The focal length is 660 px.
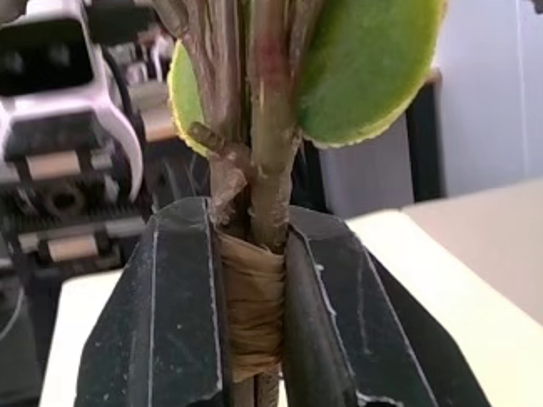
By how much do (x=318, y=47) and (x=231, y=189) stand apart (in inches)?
0.84

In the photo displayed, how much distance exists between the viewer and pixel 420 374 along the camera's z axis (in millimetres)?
66

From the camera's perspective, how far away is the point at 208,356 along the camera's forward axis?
6.2cm

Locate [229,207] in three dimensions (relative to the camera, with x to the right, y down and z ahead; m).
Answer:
(-0.006, 0.000, 0.088)

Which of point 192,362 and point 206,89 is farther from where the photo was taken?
point 206,89

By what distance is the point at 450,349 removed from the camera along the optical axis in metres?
0.070

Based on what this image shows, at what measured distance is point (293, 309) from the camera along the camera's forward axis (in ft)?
0.269

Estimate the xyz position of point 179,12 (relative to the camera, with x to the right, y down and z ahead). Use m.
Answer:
(-0.013, -0.026, 0.089)

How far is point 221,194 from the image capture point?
0.088 metres

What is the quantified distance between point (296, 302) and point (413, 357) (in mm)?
17

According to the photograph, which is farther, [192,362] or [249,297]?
[249,297]

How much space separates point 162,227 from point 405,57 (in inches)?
1.44

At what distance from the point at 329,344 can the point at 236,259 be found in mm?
21

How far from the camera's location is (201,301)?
2.71 inches

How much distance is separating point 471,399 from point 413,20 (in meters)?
0.043

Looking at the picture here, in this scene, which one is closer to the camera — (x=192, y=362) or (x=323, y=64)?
(x=192, y=362)

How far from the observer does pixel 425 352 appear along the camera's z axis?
6.8 centimetres

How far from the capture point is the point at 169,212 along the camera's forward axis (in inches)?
3.47

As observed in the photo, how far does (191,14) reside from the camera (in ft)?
0.281

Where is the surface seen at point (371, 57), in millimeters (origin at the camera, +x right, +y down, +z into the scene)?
(12, -18, 83)
